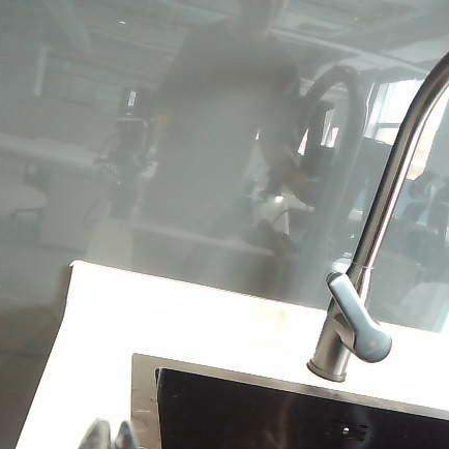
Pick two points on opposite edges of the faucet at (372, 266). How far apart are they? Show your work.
Physical size: about 36.0 cm
Edges: (338, 381), (433, 68)
Size in pixels = sqrt((433 - 338)^2 + (381 - 68)^2) = 327 px
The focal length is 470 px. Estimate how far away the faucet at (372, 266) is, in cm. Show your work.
Depth = focal length * physical size / size in pixels = 470 * 36.0 / 327 = 51.7 cm
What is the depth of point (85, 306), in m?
0.614
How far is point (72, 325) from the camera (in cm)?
55.5
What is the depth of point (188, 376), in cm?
49.0
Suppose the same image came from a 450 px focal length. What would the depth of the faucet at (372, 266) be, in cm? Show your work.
Depth = focal length * physical size / size in pixels = 450 * 36.0 / 327 = 49.5 cm
